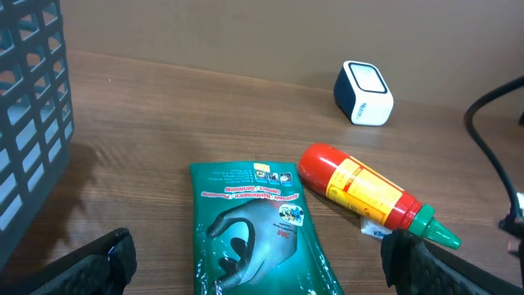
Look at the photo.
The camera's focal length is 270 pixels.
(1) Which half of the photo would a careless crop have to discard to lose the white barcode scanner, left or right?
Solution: Right
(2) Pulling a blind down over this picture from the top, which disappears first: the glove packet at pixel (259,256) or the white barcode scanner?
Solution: The white barcode scanner
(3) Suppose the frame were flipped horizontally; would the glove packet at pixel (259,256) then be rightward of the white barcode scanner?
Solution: Yes
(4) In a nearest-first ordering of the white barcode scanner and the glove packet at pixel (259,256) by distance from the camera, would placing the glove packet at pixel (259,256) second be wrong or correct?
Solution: Wrong
